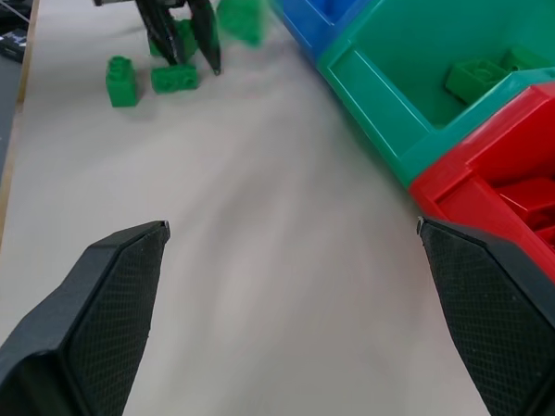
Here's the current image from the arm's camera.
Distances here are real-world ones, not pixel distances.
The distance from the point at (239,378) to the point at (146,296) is 74 mm.
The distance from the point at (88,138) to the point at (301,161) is 134 mm.
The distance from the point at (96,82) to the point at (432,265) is 265 mm.
